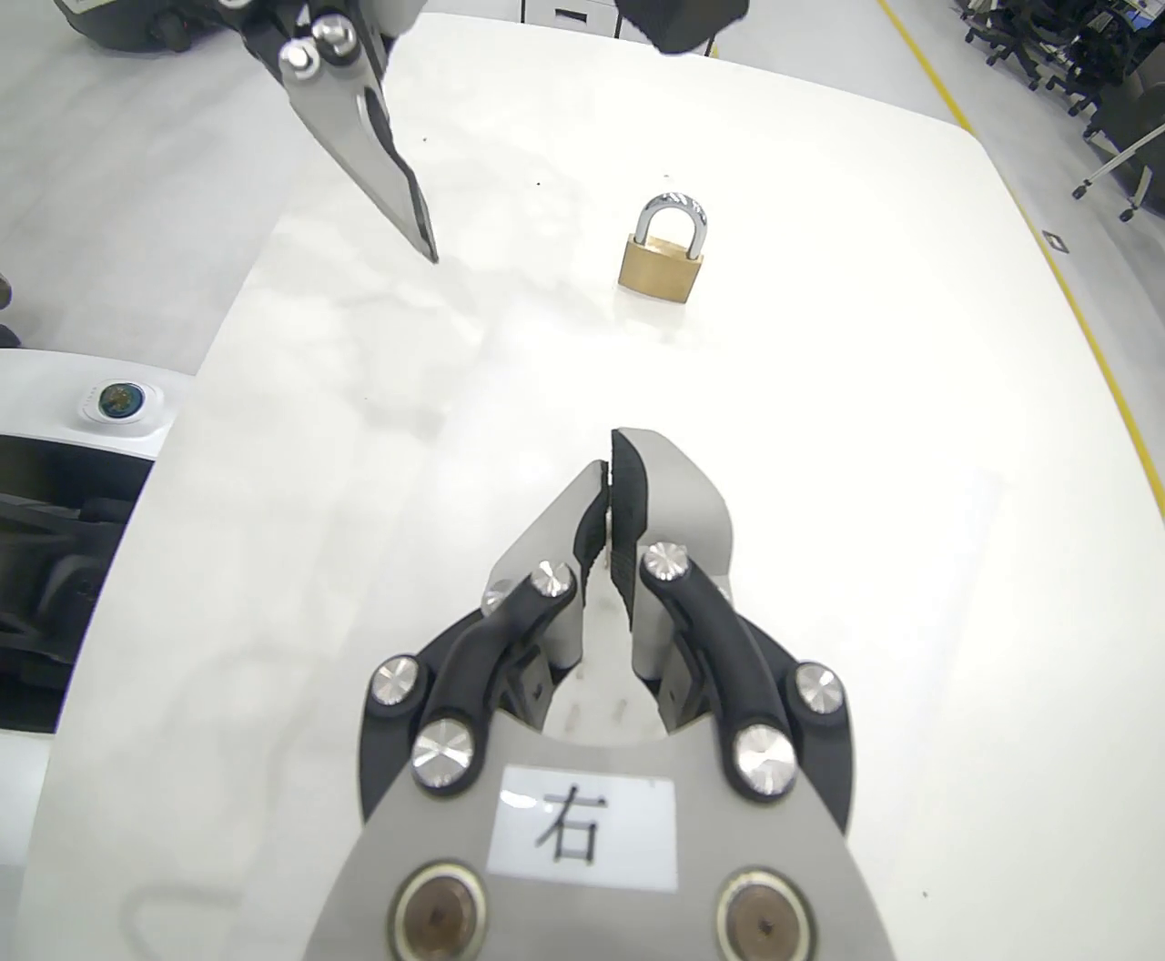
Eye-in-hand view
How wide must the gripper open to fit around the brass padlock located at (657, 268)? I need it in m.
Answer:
0.040 m.
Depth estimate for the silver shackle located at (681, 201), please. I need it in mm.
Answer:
216 mm.
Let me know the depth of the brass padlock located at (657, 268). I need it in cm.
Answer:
25.1 cm.
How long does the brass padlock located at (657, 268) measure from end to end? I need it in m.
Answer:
0.059 m.
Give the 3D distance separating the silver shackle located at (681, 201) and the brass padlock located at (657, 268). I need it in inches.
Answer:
1.6 in.
